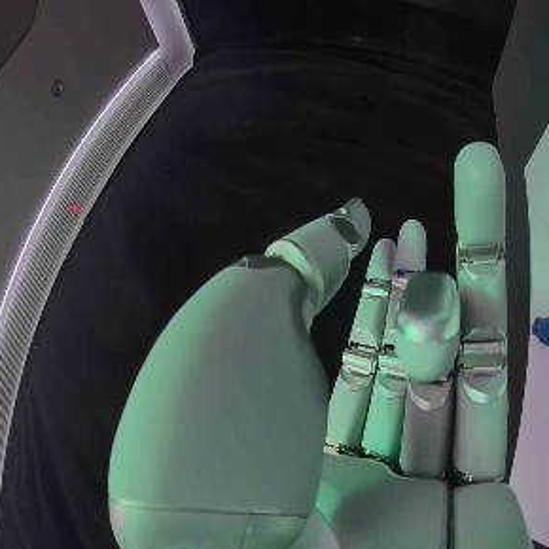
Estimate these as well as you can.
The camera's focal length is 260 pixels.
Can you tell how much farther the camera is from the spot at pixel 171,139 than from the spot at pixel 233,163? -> 0.199 meters
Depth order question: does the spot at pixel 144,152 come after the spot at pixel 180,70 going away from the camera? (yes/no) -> No
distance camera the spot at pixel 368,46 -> 0.914 meters
